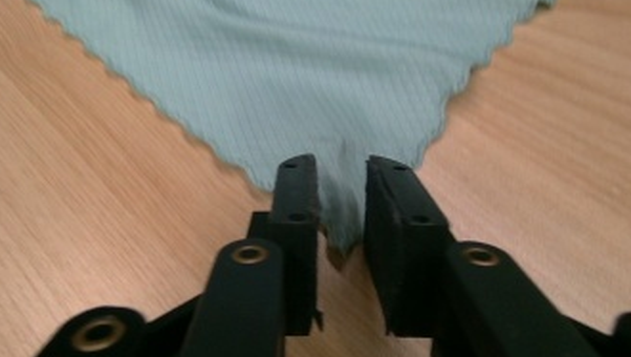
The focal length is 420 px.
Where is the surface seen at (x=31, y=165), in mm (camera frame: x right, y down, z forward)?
(-89, -4, 127)

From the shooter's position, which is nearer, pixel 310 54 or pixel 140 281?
pixel 140 281

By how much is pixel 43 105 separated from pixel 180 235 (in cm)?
7.0

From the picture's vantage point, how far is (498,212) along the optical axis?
119 mm

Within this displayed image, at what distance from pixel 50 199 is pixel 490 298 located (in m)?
0.122

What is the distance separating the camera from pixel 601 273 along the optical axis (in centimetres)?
11.1

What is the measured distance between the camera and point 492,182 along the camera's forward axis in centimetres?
12.3

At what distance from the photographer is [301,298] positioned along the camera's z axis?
0.254ft

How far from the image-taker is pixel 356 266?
0.111 meters

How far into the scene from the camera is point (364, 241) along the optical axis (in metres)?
0.102

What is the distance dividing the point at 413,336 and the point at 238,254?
0.122 feet

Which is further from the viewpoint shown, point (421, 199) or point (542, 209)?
point (542, 209)

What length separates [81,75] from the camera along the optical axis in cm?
14.3

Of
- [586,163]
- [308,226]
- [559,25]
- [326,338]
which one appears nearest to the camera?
[308,226]

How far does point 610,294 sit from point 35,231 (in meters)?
0.159

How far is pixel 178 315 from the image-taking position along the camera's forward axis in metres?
0.066

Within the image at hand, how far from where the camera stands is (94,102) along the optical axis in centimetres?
13.8

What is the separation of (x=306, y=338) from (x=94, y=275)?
0.060 meters

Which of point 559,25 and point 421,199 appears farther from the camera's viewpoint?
point 559,25

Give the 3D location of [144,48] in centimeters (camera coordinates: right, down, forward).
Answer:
(-6.2, -4.7, 14.7)

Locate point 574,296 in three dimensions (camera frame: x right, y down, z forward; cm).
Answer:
(6.7, 3.1, 10.9)

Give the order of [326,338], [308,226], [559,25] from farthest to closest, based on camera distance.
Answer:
1. [559,25]
2. [326,338]
3. [308,226]

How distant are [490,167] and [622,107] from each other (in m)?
0.052
